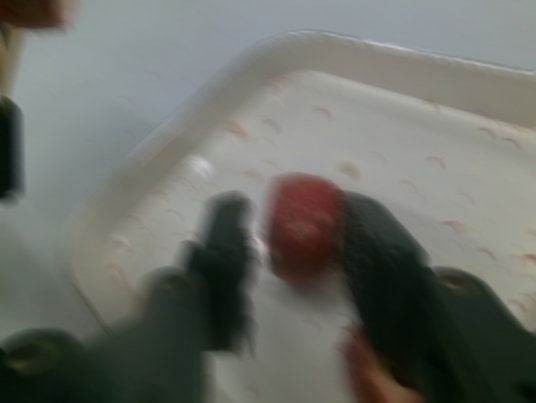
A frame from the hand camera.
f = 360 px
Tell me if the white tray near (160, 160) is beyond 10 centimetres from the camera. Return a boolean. true
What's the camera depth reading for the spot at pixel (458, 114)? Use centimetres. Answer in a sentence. I'd estimate 13.8 centimetres.
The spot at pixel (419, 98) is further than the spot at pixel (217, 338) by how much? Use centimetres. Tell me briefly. 8.5 centimetres farther.
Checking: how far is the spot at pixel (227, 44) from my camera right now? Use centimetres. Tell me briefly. Close to 22.7 centimetres.
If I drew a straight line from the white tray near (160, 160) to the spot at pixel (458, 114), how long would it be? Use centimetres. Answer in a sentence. I get 12.3 centimetres.
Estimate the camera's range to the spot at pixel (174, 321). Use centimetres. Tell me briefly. Looks like 4.6 centimetres.
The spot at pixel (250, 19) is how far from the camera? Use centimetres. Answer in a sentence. It's roughly 23.7 centimetres from the lens.
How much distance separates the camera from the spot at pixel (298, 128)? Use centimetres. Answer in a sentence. Its depth is about 15.9 centimetres.
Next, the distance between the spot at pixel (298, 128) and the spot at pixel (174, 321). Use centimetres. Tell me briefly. 12.5 centimetres
